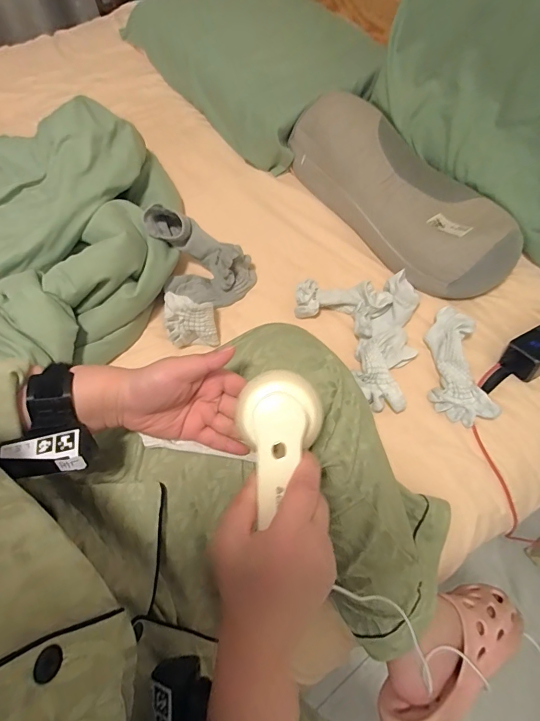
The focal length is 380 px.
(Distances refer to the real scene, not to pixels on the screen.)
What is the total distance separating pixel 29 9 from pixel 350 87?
120.1cm

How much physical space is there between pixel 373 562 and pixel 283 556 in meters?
0.219

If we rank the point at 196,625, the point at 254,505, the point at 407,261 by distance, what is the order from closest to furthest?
the point at 254,505 → the point at 196,625 → the point at 407,261

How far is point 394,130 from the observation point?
2.351ft

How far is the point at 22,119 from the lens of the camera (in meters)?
0.906

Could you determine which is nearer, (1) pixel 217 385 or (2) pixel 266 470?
(2) pixel 266 470

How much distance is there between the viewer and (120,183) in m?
0.644

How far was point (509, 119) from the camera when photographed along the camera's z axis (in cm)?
59.4

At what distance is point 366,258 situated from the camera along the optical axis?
69.8 cm

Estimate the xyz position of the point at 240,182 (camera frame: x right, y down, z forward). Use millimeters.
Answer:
(-63, -376, 799)

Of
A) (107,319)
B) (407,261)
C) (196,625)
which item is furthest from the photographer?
(407,261)

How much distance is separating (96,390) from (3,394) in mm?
69

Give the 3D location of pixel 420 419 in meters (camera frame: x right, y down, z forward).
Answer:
(0.224, 0.087, 0.562)

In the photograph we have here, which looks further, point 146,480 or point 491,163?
point 491,163

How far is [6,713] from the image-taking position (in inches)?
6.88

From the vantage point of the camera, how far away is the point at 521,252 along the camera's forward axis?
63.4 cm

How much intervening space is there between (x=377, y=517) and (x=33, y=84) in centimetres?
120.8

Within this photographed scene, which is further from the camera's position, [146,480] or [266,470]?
[146,480]

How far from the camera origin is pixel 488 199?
64.9cm

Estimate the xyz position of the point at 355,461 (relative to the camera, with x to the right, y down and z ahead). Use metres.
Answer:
(0.091, 0.108, 0.403)

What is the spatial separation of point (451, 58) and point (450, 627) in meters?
0.863

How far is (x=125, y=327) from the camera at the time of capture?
59.1cm

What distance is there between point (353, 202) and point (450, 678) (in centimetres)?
72.8
